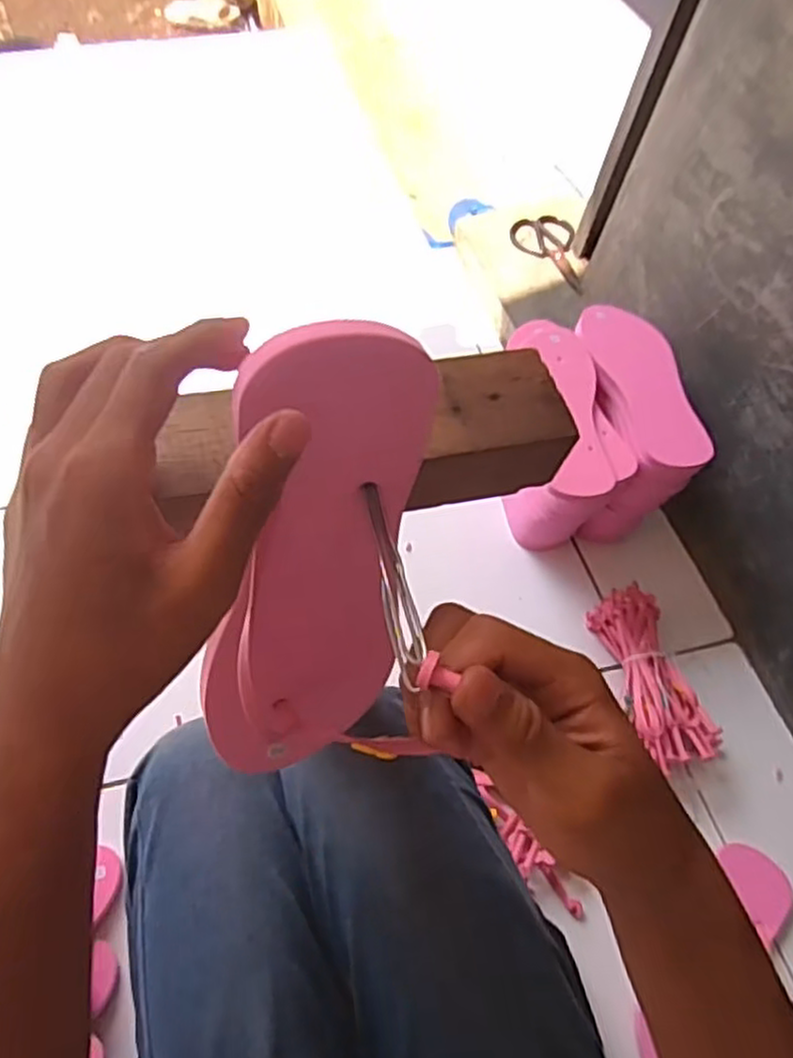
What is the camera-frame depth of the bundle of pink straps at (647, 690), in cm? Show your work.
Edges: (614, 590), (700, 760)
Actual size across the line of sight ≈ 22.2 cm
Size in the image = √((700 - 614)² + (760 - 590)²) = 191 px
Focal length ≈ 710 px
Distance from the camera = focal length × actual size / size in the image = 710 × 22.2 / 191 = 82.5 cm
